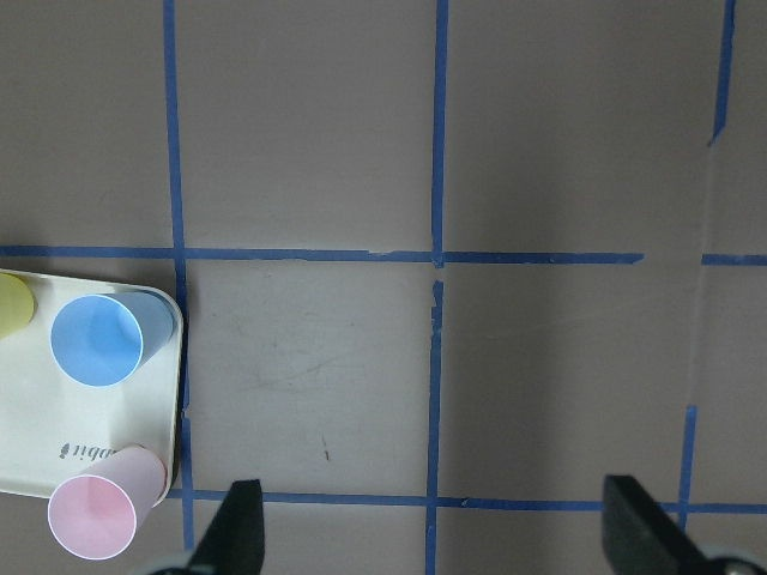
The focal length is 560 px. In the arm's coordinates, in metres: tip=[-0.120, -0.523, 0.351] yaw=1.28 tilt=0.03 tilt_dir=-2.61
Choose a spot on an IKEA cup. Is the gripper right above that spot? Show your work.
IKEA cup: pixel (104, 334)
Going straight down, the gripper lands at: (412, 316)
Error right in the picture ≈ -0.279 m
Error up in the picture ≈ -0.007 m
Picture right, in the arm's axes = (cos(yaw), sin(yaw)) = (cos(1.28), sin(1.28)) = (0.287, 0.958)
Picture up, in the arm's axes = (-sin(yaw), cos(yaw)) = (-0.958, 0.287)
Move = error right × picture right + error up × picture up = -0.279 × (0.287, 0.958) + (-0.007) × (-0.958, 0.287) = (-0.073, -0.269) m
Goal = tip + move = (-0.120, -0.523) + (-0.073, -0.269) = (-0.193, -0.792) m
Length of the move = √((-0.073)² + (-0.269)²) = 0.279 m
Lined up (within 0.02 m)? 0.279 ≥ 0.02, so no
